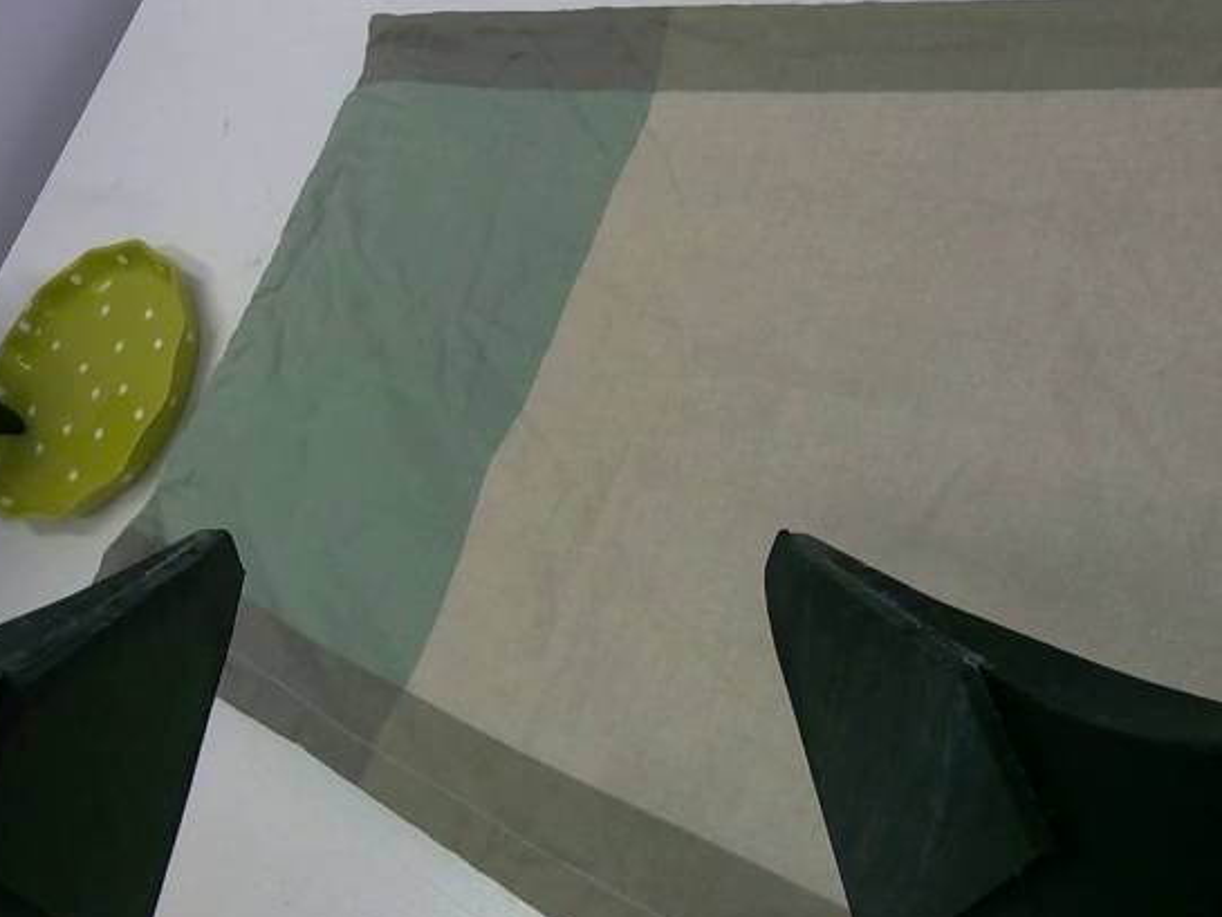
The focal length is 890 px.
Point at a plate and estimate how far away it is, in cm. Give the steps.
Position in the image: (93, 362)
Endpoints: (1, 515), (169, 263)
Size in pixels = sqrt((169 - 1)^2 + (515 - 263)^2) = 303 px
Actual size ≈ 19.2 cm
Depth = focal length * actual size / size in pixels = 890 * 19.2 / 303 = 56.4 cm
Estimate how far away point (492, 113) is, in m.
0.50
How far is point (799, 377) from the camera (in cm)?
35.7
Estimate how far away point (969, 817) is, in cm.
8.3
